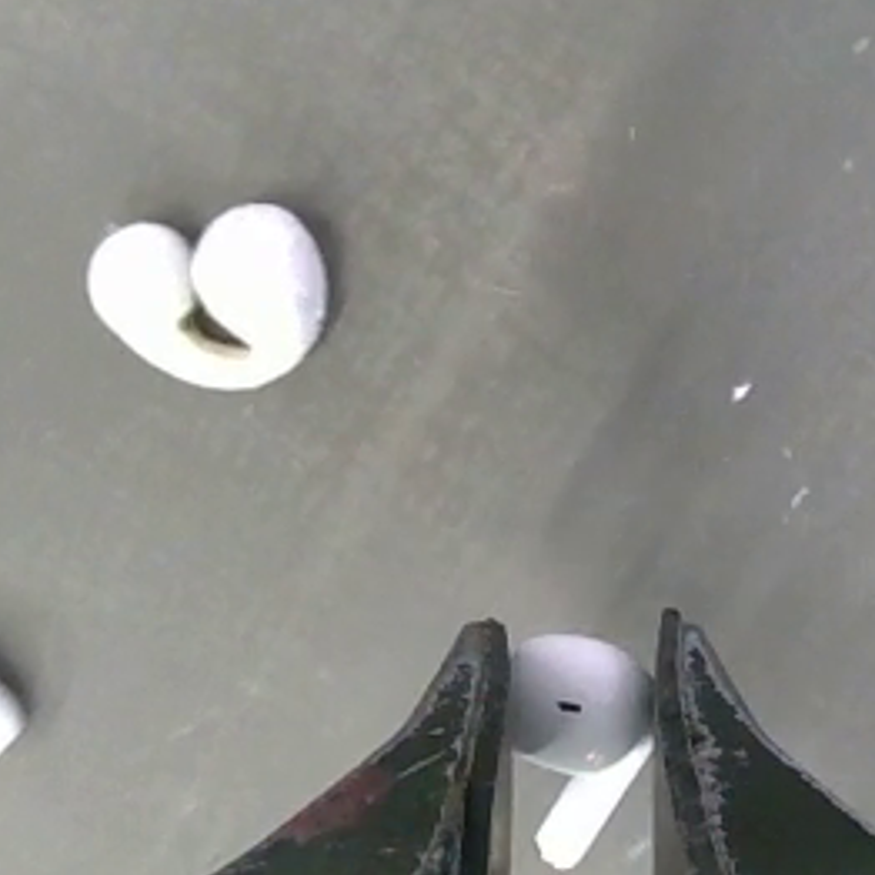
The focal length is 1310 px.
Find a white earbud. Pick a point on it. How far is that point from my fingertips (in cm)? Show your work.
Where the fingertips would meet: pixel (594, 649), depth ≈ 14.9 cm
White earbud: pixel (252, 275), depth ≈ 15.4 cm
Ahead = object depth − fingertip depth = 15.4 − 14.9 = 0.5 cm
Right of the fingertips ≈ -4.0 cm
Down from the fingertips ≈ -4.3 cm
Straight-line distance = √(ahead² + right² + down²) = √(0.5² + (-4.0)² + (-4.3)²) = 5.9 cm
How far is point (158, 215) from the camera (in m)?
0.16
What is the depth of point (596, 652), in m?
0.15
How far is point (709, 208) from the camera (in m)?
0.16
